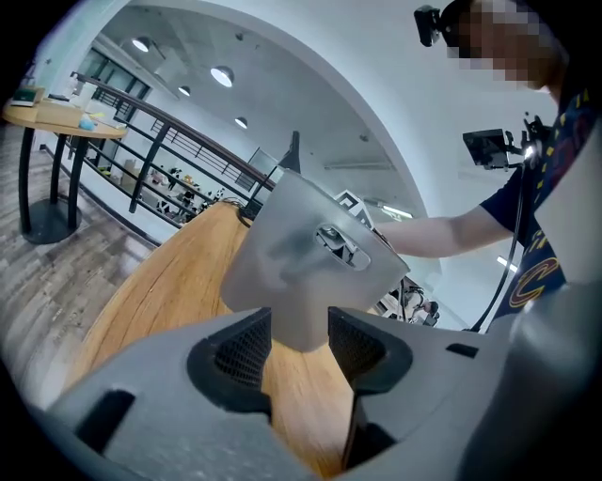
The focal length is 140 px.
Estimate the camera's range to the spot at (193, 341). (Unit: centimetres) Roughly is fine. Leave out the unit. 4
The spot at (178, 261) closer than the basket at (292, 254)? No
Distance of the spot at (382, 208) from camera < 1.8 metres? No
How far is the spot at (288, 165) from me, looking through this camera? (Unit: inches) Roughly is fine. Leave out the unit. 22
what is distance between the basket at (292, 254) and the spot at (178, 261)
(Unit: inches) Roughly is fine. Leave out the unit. 8
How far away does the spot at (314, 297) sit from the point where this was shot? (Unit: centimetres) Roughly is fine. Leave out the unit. 19
